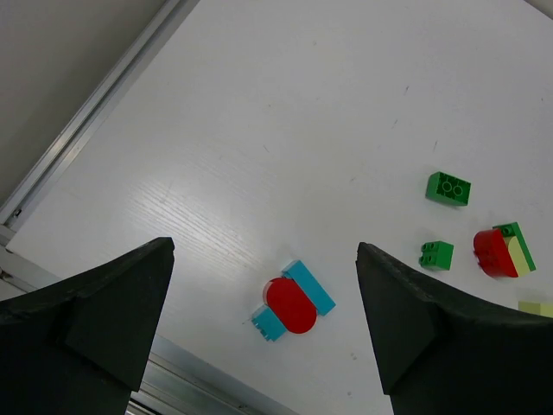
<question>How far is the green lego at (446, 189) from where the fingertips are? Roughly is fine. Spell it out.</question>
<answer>thirty-seven centimetres</answer>
